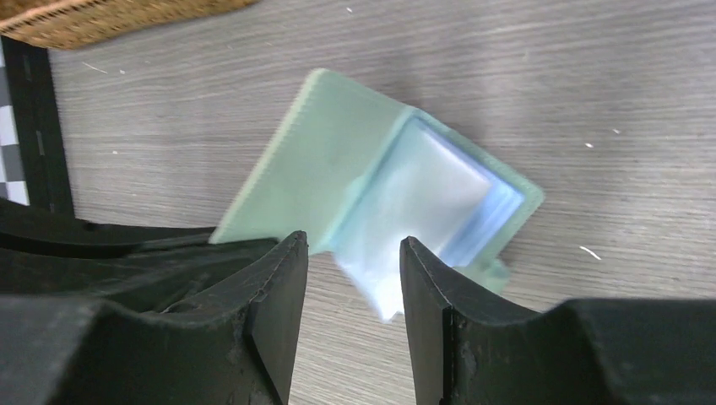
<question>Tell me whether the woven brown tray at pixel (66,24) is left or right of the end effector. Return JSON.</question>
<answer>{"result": "left"}</answer>
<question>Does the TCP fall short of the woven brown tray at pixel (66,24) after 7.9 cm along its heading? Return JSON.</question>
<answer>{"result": true}</answer>
